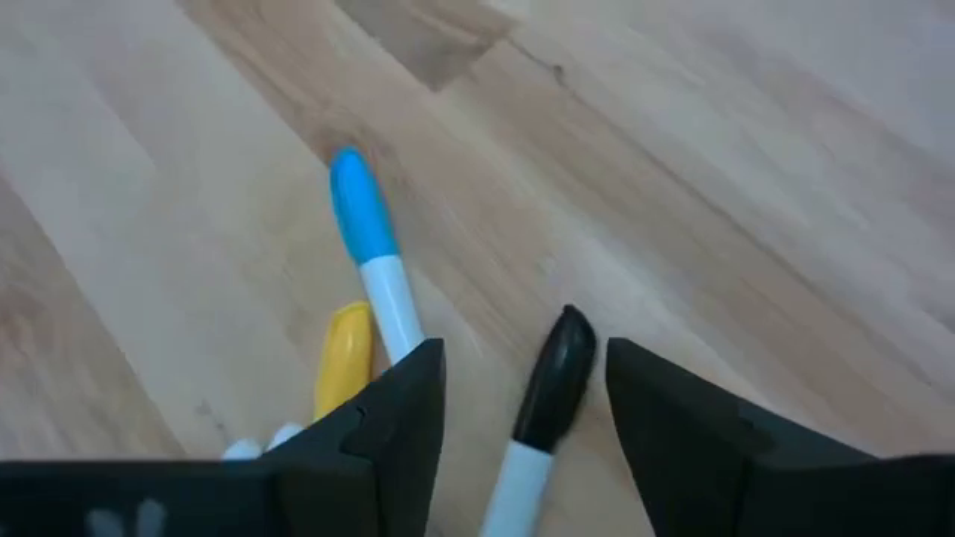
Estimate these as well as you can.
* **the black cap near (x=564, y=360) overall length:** 3.8 cm
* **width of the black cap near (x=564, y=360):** 1.5 cm
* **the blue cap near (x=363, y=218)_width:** 1.5 cm
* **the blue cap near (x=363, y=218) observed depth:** 14.2 cm
